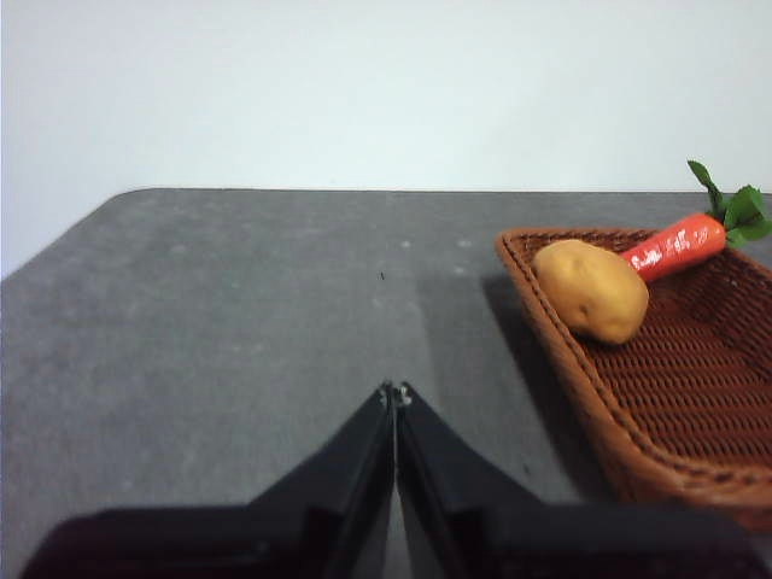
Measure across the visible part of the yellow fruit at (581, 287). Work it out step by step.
Real span ≈ 7.9 cm
Opposite edges: (534, 271), (644, 310)
Apparent span = √((644 − 534)² + (310 − 271)²) = 117 px
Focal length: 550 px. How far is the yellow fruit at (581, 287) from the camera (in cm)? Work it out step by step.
Distance = focal length × real span / apparent span = 550 × 7.9 / 117 = 37.1 cm
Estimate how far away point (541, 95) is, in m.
0.72
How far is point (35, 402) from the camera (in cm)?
33.9
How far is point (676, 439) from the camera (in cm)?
31.5
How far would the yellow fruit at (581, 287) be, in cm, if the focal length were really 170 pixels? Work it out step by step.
Distance = focal length × real span / apparent span = 170 × 7.9 / 117 = 11.5 cm
